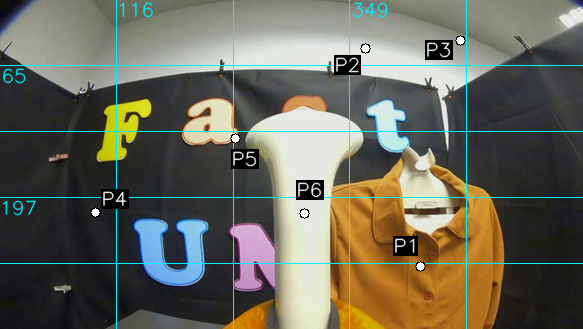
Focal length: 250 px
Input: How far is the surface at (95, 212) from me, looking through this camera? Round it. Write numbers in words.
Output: thirty-two inches
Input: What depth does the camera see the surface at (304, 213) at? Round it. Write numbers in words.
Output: five inches
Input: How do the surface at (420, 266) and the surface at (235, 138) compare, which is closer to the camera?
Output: the surface at (420, 266)
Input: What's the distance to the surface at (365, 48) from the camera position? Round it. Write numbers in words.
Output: forty-eight inches
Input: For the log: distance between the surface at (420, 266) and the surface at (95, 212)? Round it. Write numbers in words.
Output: forty-seven inches
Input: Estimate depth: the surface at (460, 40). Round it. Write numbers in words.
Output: fifty-six inches
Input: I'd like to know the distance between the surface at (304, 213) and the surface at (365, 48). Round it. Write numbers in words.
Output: fifty-five inches
